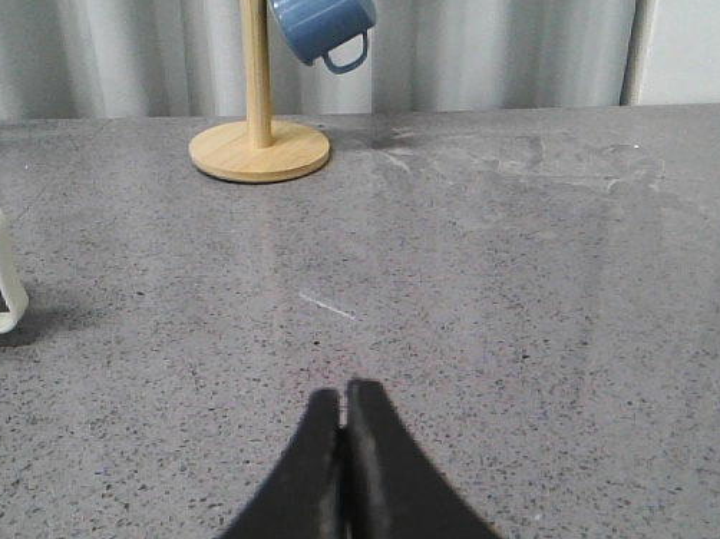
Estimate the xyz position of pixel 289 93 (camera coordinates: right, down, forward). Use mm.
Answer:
(-77, -191, 762)

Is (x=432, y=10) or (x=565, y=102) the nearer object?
(x=432, y=10)

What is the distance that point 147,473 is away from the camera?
0.312m

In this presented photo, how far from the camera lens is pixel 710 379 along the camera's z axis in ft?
1.214

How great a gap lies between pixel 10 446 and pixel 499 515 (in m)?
0.221

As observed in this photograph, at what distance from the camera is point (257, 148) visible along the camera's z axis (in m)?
0.626

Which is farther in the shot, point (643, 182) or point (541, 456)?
point (643, 182)

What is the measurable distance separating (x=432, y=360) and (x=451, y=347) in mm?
16

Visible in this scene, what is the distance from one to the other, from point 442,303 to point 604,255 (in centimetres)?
12.8

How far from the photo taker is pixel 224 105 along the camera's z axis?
75.3cm

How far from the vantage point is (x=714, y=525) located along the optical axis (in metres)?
0.291

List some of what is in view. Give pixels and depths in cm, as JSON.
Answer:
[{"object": "grey speckled counter", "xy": [532, 321], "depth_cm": 41.4}, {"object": "blue mug", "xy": [324, 9], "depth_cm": 53.4}, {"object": "wooden mug tree", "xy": [257, 76], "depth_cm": 59.2}]

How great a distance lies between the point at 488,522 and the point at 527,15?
0.593 meters

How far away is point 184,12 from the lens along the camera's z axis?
2.346 ft

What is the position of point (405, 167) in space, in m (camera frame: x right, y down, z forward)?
(0.040, -0.091, 0.623)

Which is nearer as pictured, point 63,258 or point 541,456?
point 541,456

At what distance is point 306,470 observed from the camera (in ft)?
0.282

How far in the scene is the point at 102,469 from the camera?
1.031 feet
